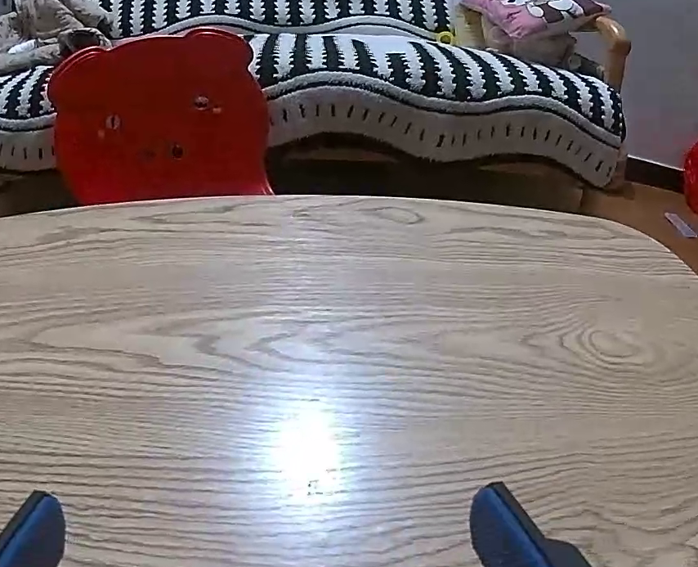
how far away is the black-and-white striped sofa at pixel (309, 24) from the camera in this shot Answer: About 1258 millimetres
In terms of distance to the camera, which is greater: point (672, 564) or the oval wooden table at pixel (268, 310)? Answer: The oval wooden table at pixel (268, 310)
What distance separates the red bear-shaped chair at pixel (158, 118) from the camera? Answer: About 710 millimetres
